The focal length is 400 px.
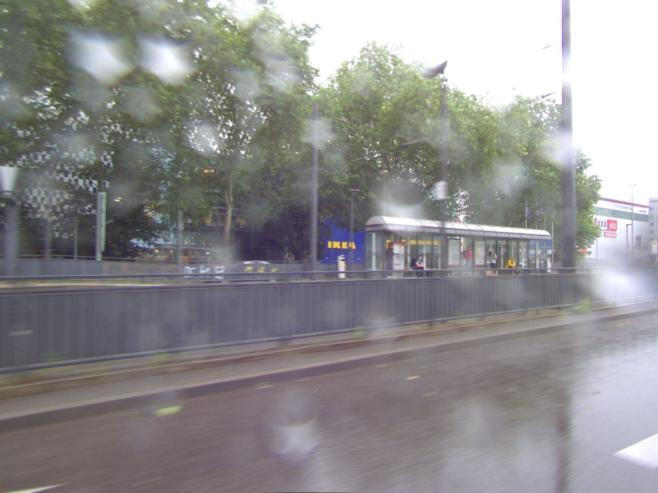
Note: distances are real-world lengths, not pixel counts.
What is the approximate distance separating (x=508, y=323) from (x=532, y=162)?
141ft

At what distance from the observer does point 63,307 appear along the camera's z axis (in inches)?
152

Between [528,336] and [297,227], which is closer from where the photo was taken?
[528,336]

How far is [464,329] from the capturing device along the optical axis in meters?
7.09

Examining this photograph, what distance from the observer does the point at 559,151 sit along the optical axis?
420 inches

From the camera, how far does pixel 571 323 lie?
834cm

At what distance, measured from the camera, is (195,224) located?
43.3 m

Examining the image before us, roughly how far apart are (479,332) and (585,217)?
251 ft

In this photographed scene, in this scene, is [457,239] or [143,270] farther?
[457,239]

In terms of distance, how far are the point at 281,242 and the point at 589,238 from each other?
54.7 m

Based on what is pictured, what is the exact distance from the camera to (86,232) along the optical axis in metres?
32.8

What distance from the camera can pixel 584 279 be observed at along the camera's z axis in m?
10.2

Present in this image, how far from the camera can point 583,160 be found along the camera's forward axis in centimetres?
4789

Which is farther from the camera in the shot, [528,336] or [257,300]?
[528,336]

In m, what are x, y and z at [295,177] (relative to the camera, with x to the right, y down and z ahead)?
(-3.33, -6.55, 40.07)

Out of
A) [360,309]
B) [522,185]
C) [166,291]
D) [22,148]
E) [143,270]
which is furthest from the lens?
[522,185]

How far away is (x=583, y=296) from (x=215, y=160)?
107ft

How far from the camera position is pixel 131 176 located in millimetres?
41298

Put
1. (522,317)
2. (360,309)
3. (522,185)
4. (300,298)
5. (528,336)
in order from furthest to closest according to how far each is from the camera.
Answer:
(522,185), (522,317), (528,336), (360,309), (300,298)

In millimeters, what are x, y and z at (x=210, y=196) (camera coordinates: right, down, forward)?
(-8243, -3333, 27804)

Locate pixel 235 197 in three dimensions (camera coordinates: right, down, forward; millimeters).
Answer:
(-8475, -4242, 36331)

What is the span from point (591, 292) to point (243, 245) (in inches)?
2012

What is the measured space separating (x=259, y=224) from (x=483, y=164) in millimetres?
29058
